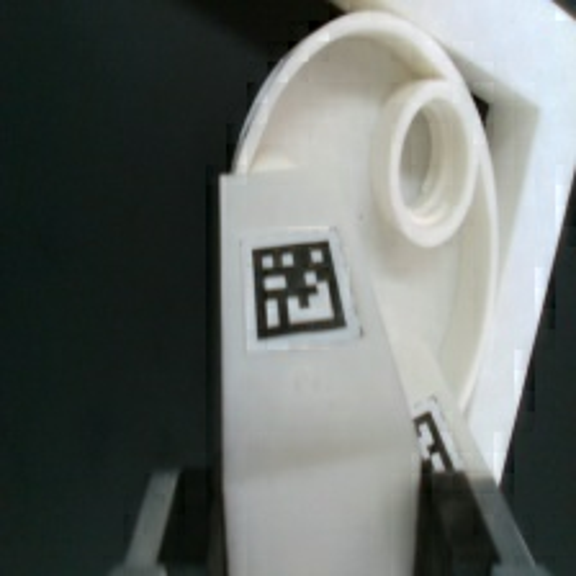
pixel <6, 65> distance to camera = 141 millimetres
camera-to-pixel <70, 60> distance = 144 millimetres
pixel <248, 168> compared to pixel <81, 407>, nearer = pixel <248, 168>
pixel <45, 497> observed depth = 166 millimetres
pixel <194, 258> depth estimate = 162 millimetres
depth of pixel <189, 443> = 173 millimetres
